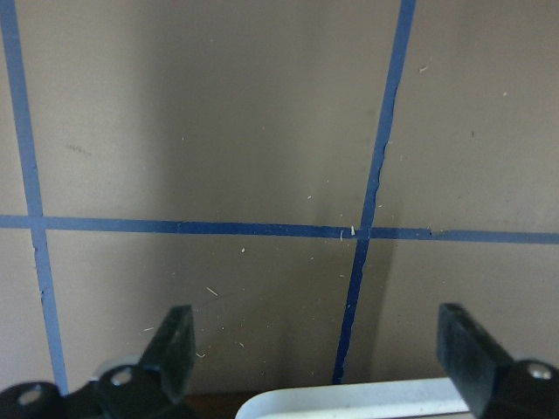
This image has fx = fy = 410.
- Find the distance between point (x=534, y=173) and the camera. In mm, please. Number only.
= 314
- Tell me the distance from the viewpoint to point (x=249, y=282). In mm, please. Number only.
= 324
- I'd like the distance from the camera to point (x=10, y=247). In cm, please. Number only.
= 29.2
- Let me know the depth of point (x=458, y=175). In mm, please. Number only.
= 308
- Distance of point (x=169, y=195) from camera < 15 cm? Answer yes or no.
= No.
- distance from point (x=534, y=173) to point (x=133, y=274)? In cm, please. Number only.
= 31.8
